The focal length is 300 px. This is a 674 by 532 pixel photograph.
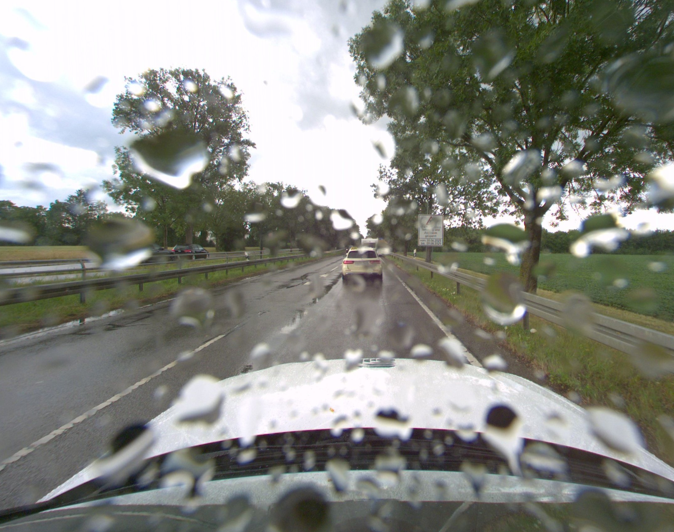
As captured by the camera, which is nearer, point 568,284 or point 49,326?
point 49,326

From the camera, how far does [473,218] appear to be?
27.0 m

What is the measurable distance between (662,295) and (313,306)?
19.3 meters

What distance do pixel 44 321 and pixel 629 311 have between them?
18845 millimetres

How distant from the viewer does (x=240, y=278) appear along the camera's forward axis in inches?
619

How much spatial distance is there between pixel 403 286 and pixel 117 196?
33.0m

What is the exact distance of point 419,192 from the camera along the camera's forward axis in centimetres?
2607

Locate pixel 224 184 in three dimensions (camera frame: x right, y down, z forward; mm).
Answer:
(-15507, -11366, 43369)

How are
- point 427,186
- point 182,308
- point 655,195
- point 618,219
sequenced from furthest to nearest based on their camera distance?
point 427,186 → point 618,219 → point 655,195 → point 182,308

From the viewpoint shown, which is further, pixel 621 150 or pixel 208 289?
pixel 208 289

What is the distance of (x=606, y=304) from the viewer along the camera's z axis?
44.6 feet

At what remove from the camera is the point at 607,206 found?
453 inches

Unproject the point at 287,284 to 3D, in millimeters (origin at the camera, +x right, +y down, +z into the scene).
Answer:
(-1994, 712, 12867)

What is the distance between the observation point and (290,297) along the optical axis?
950 cm

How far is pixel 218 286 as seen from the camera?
45.4 ft

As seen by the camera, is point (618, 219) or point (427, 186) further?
point (427, 186)

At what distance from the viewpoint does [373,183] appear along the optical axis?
31.0 m

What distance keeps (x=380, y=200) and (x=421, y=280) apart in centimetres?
1787

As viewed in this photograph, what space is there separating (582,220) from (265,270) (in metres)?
17.4

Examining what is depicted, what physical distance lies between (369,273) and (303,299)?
4.53 metres

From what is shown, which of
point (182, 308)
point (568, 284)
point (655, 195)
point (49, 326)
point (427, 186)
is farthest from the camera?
point (427, 186)

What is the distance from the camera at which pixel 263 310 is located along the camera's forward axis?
7855 mm

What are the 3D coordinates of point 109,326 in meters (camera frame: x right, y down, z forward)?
(-6.13, 1.60, 9.02)
